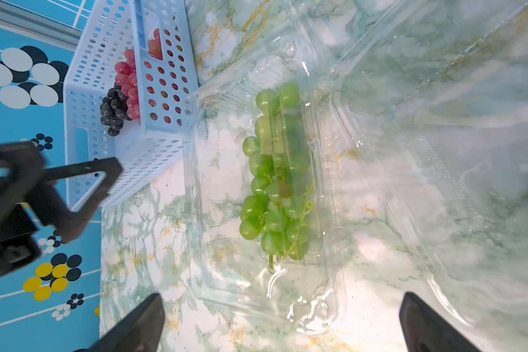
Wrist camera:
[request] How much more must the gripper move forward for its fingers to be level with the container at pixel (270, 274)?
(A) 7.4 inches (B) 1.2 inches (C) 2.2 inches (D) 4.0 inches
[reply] D
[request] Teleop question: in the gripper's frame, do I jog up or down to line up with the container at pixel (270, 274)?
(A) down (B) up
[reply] A
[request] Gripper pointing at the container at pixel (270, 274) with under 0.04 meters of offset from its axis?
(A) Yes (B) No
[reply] B
